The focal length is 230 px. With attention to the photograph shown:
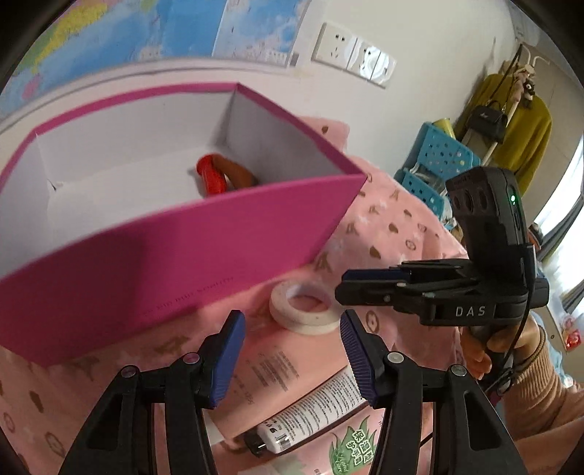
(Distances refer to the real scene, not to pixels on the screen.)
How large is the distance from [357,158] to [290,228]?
0.373 m

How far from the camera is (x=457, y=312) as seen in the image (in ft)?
0.302

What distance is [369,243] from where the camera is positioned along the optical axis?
260 millimetres

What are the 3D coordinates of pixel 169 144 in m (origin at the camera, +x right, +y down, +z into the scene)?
(-0.167, -0.151, 0.244)

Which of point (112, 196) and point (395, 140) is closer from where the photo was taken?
point (112, 196)

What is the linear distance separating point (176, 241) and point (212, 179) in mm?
153

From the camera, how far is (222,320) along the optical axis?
0.158 m

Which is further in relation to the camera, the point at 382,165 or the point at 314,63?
the point at 382,165

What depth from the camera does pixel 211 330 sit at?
0.151 m

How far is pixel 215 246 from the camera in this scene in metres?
0.109

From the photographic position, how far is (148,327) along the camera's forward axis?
0.132m

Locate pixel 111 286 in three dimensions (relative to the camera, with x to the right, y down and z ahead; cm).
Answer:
(-8.6, 1.4, 8.1)

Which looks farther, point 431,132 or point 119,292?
point 431,132

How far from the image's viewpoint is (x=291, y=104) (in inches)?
13.42

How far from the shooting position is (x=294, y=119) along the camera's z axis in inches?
7.25

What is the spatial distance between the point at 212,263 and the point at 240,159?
205 mm

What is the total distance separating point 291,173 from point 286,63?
0.239 metres

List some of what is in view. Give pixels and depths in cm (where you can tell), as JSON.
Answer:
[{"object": "pink packet", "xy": [270, 369], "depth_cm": 12.2}, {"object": "white socket plate", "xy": [336, 44]}, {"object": "hand-cream tube", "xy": [321, 409], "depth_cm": 11.9}]
